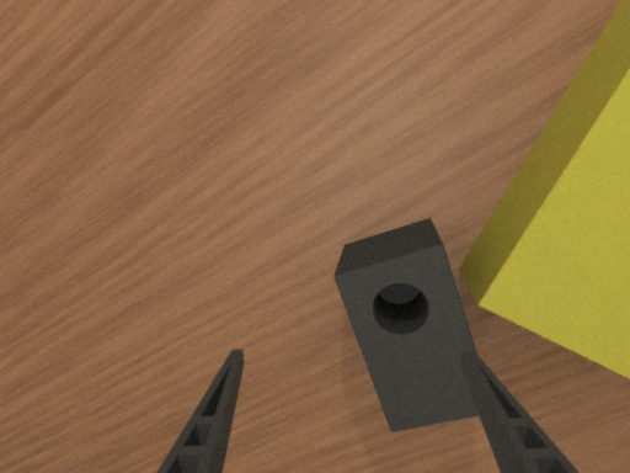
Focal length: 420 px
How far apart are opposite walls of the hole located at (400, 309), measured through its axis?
Approximately 2.1 centimeters.
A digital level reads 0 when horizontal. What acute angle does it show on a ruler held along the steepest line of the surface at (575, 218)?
Approximately 0 deg.
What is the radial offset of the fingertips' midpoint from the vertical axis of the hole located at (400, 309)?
Approximately 1.5 centimeters.
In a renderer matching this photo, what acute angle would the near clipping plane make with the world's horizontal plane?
Approximately 17 deg.
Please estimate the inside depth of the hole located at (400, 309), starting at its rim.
Approximately 2.9 centimeters.
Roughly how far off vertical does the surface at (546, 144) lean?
Approximately 0 deg.
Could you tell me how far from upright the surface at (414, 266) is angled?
Approximately 90 deg.
